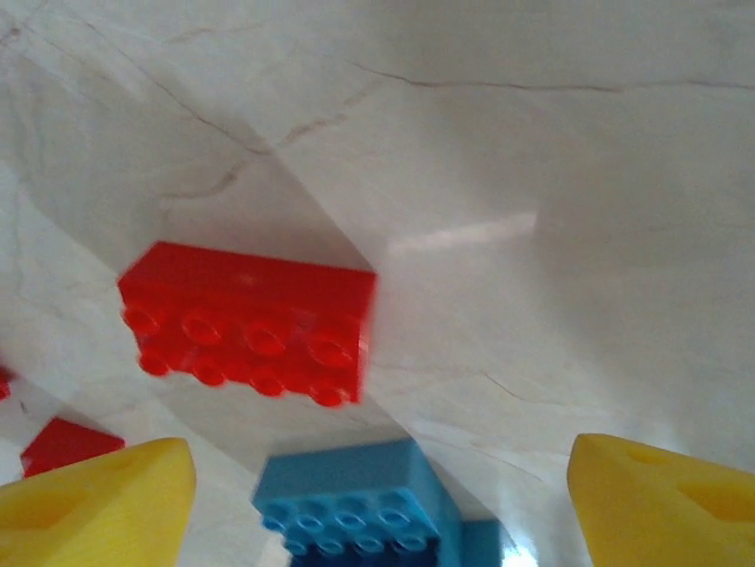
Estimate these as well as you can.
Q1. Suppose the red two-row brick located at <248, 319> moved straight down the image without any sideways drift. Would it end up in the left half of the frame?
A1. Yes.

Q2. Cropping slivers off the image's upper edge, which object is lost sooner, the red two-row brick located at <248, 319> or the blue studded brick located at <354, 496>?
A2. The red two-row brick.

